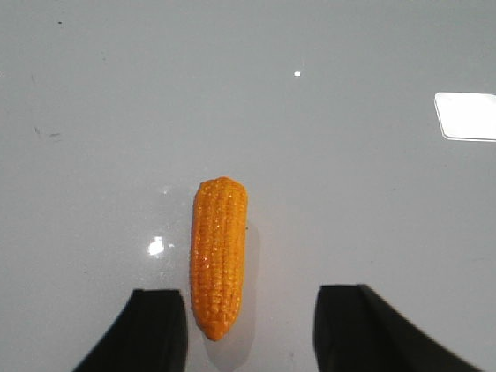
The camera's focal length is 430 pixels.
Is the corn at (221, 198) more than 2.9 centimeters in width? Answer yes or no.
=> yes
